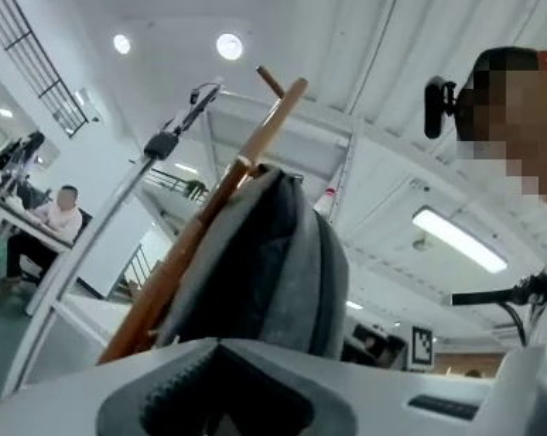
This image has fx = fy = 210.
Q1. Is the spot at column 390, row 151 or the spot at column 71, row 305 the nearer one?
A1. The spot at column 71, row 305.

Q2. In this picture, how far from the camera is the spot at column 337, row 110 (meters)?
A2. About 1.66 m.

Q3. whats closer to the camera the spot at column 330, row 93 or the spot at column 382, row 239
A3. The spot at column 330, row 93.

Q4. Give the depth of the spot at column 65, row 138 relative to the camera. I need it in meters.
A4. About 3.50 m.

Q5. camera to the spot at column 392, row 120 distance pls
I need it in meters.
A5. About 1.57 m.

